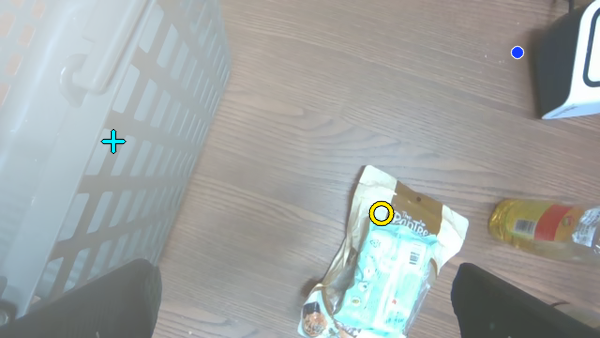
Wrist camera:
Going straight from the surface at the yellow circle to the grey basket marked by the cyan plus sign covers 28.7 centimetres.
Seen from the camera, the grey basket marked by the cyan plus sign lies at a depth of 17.0 centimetres.
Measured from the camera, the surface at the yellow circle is 36.3 centimetres away.
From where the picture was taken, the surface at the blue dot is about 40.9 centimetres away.
